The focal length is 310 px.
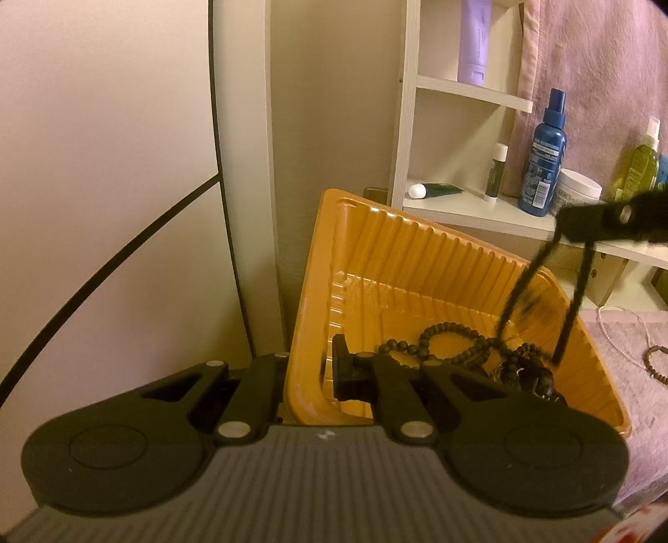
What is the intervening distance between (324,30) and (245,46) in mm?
96

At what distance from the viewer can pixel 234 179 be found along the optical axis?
0.395 metres

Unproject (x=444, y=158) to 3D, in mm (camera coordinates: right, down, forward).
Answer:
(150, -142, 363)

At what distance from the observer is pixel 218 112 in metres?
0.340

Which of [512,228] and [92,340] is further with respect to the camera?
[512,228]

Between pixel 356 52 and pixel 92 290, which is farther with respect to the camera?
pixel 356 52

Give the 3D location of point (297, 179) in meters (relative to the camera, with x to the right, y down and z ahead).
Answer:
(-0.042, -0.124, 0.419)

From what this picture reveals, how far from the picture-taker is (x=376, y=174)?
1.305 feet

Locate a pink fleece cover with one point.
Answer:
(626, 384)

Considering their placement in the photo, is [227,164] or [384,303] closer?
[384,303]

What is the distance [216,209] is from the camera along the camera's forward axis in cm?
39.0

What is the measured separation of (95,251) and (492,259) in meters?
0.365

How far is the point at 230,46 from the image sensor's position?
0.943 feet

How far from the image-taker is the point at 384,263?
29.0cm

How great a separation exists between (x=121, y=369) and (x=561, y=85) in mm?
589

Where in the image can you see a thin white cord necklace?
(614, 334)

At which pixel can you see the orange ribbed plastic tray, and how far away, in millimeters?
(417, 267), 291 millimeters

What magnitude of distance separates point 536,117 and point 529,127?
0.018m

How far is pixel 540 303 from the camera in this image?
0.936ft

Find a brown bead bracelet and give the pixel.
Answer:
(655,361)

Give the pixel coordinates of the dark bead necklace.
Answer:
(455, 352)

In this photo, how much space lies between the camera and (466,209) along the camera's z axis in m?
0.318

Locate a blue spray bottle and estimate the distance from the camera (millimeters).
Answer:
[543,159], 278 millimeters
